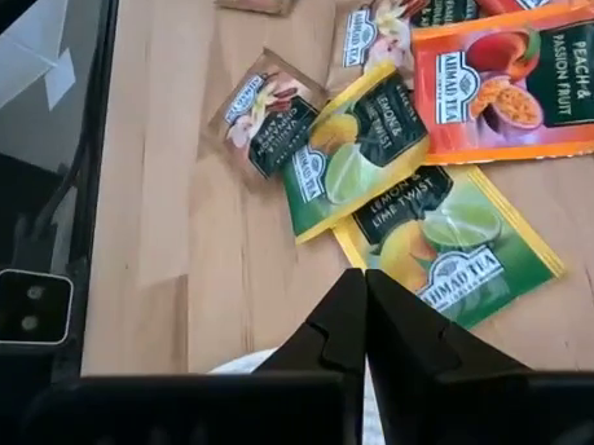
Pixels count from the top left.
Distance the end effector must still advance to draw level with the lime-green packet at (x=449, y=242)?

50 millimetres

The lime-green packet at (x=449, y=242), left of the hand or right of it?

right

